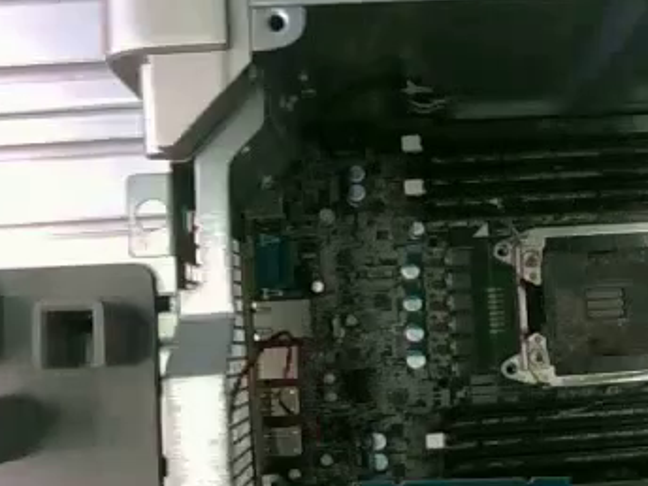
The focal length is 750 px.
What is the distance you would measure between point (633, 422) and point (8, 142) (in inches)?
13.14

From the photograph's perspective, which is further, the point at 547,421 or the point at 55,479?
the point at 55,479

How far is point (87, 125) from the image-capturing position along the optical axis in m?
0.392

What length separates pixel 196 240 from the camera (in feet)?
0.744

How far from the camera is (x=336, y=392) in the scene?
0.345 meters

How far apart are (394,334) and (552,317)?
7.6 cm

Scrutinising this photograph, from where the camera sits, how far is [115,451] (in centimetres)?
36.3

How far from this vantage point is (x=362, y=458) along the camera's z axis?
339 millimetres

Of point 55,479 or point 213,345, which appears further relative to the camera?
point 55,479

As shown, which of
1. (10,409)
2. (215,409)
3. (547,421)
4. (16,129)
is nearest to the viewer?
(215,409)

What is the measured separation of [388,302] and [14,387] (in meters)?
0.183

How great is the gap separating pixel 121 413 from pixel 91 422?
0.015 metres

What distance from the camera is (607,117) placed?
0.354 m

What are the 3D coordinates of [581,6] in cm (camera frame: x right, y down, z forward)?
(7.7, -7.1, 22.1)

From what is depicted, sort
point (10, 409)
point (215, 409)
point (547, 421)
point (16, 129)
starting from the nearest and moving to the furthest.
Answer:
point (215, 409) → point (547, 421) → point (10, 409) → point (16, 129)

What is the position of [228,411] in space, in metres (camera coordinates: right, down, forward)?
(-0.026, 0.047, 0.209)

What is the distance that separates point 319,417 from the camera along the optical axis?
34.2 centimetres

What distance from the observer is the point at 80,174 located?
1.275ft

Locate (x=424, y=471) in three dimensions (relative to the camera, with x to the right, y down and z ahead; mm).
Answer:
(46, 106, 335)

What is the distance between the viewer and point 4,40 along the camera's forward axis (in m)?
0.401

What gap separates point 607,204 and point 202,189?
212mm

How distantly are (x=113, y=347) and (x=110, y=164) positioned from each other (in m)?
0.091
